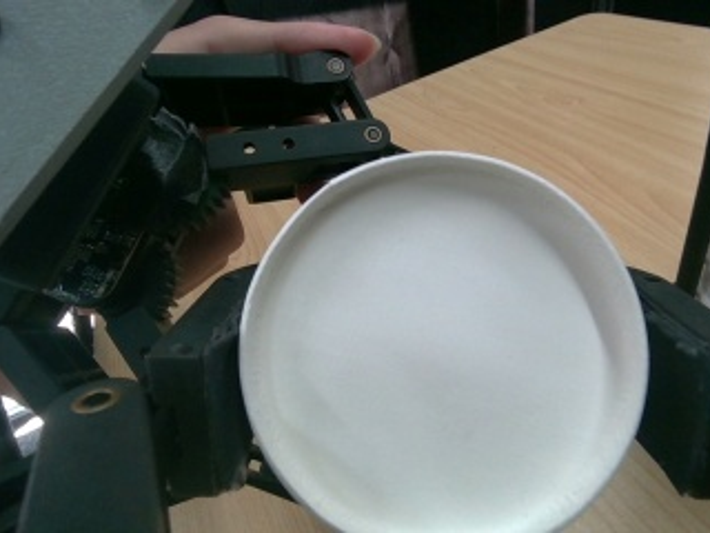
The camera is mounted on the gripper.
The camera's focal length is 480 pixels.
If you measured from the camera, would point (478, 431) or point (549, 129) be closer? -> point (478, 431)
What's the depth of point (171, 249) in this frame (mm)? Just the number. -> 134
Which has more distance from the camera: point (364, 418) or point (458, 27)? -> point (458, 27)
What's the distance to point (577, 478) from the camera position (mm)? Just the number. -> 70
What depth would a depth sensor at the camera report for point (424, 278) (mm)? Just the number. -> 76
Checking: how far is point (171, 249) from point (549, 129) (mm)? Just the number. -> 324
